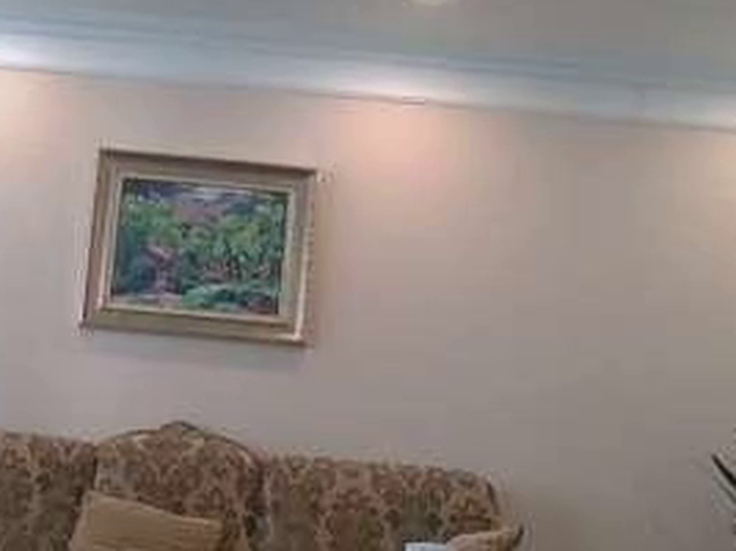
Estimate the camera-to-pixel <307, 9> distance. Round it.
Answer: 3.9 m
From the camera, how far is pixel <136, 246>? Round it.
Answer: 3.8 m
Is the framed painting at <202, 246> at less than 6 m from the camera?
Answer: yes
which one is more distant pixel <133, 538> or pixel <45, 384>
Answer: pixel <45, 384>
